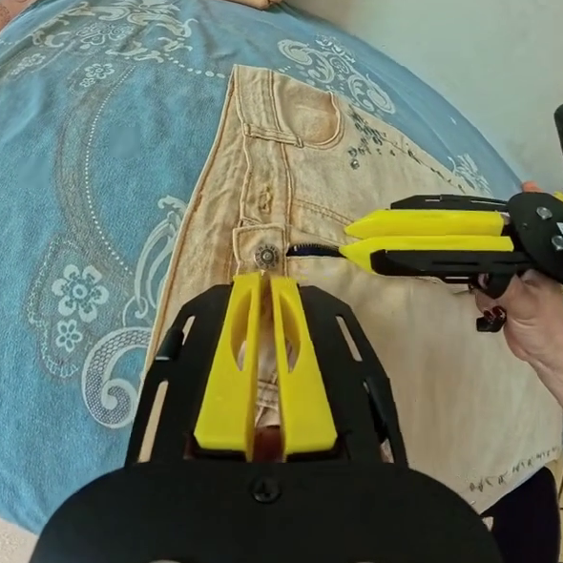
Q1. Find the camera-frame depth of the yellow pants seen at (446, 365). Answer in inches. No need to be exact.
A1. 9 in.

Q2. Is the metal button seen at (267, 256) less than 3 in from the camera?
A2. No.

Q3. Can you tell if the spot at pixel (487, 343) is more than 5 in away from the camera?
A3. Yes.

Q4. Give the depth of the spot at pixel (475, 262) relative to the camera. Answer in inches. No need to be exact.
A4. 5 in.

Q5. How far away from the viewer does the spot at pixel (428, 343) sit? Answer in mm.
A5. 220 mm.

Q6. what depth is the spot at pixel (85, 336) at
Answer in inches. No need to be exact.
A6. 5 in.

